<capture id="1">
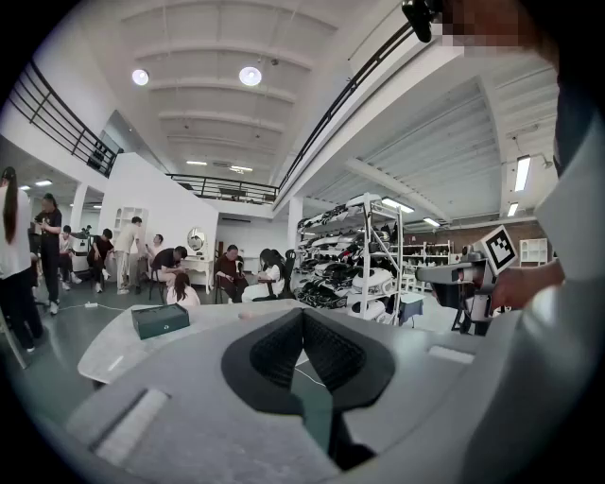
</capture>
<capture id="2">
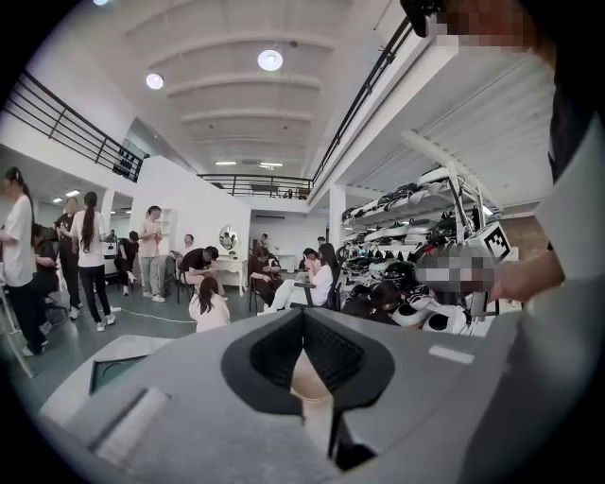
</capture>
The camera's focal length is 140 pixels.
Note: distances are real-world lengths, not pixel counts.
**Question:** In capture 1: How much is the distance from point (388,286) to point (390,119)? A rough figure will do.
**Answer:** 1.7 m.

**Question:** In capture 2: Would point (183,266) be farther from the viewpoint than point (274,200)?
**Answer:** No.

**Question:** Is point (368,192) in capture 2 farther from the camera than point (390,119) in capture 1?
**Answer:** Yes.

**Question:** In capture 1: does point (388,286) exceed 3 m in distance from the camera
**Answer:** No.

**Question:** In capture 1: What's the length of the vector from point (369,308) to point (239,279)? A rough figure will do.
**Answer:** 2.1 m.

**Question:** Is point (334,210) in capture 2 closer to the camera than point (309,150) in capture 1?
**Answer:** No.

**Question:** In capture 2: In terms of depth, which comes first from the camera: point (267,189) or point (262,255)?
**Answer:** Point (262,255).

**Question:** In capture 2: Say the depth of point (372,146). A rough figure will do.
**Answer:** 1.6 m.

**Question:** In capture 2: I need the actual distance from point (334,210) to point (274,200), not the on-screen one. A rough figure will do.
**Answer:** 2.9 m.

